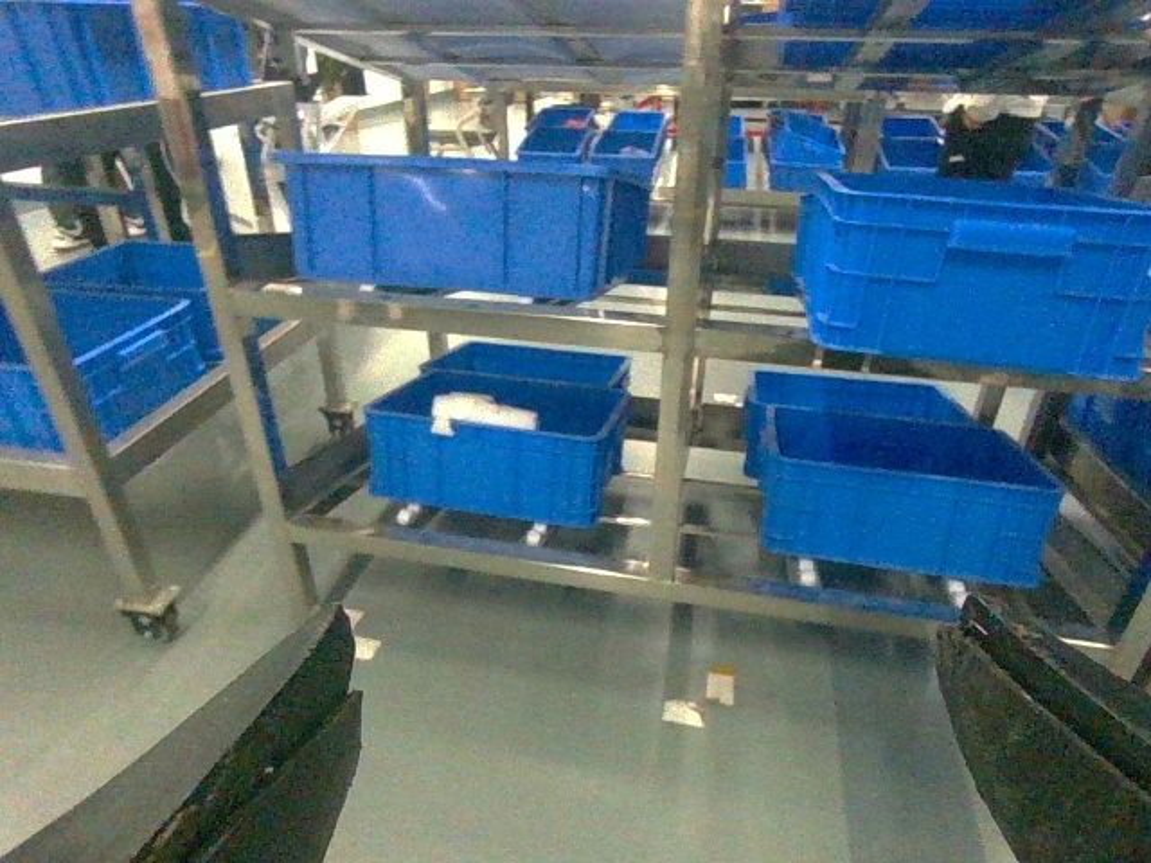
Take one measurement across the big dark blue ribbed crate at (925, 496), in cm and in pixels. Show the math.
True size ≈ 42.9 cm
Edges: (764, 474), (1054, 514)
Apparent size = sqrt((1054 - 764)^2 + (514 - 474)^2) = 293 px
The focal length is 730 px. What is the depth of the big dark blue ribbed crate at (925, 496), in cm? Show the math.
Depth = focal length * true size / apparent size = 730 * 42.9 / 293 = 106.9 cm
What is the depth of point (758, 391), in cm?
154.2
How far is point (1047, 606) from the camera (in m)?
1.242
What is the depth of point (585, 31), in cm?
102.9
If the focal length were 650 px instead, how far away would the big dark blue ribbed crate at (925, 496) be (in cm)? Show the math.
Depth = focal length * true size / apparent size = 650 * 42.9 / 293 = 95.2 cm
